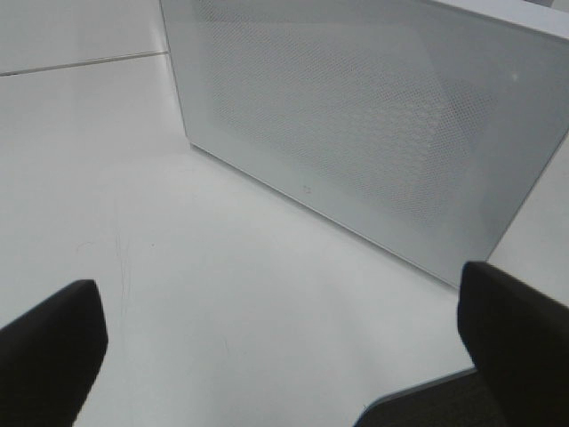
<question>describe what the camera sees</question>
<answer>A grey panel with a finely dotted middle stands on a plain white surface, with black gripper fingers at the left and right edges and a dark rounded shape at the bottom.</answer>
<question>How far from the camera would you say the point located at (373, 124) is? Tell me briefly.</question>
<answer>Close to 33.1 cm.</answer>
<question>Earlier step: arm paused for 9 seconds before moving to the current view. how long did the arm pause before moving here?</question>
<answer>9 seconds</answer>
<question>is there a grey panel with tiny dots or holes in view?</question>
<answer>Yes, a grey panel with a fine dotted pattern stands across the upper part of the view.</answer>
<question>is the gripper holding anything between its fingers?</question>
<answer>No, nothing there</answer>
